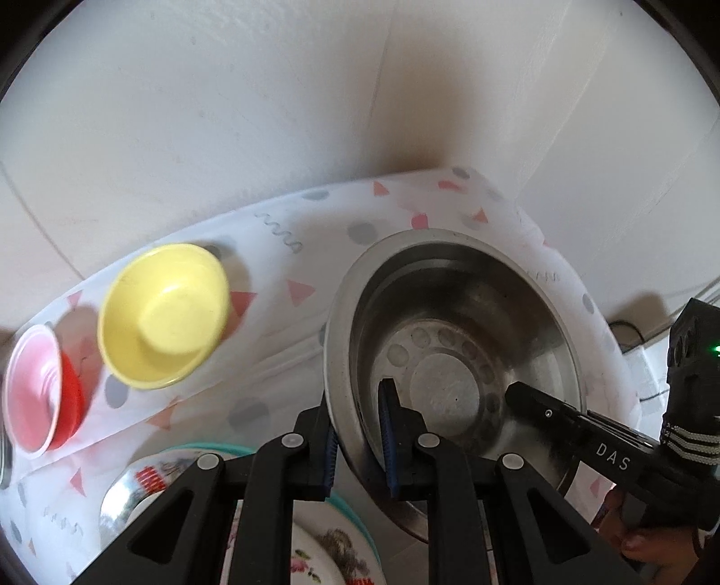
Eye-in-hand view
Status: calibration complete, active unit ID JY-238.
What's the range from the camera to the yellow bowl at x=164, y=315? Use a full sentence. Answer: The camera is separated from the yellow bowl at x=164, y=315 by 7.6 in.
camera to the steel bowl at x=450, y=351 distance pls
Use a full sentence. Answer: The distance from the camera to the steel bowl at x=450, y=351 is 6.5 in.
Less than 20 in between the lens and the patterned tablecloth at x=279, y=270? Answer: Yes
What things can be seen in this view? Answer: Bowls, cups, plates, a patterned tablecloth, a gripper and part of a hand
Is the spot at pixel x=178, y=356 at less than 3.5 in from the camera? Answer: No
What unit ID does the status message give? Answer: JY-238
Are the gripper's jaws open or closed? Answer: The gripper is slightly open, with the bowl's rim between its jaws.
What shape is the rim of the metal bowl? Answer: Round
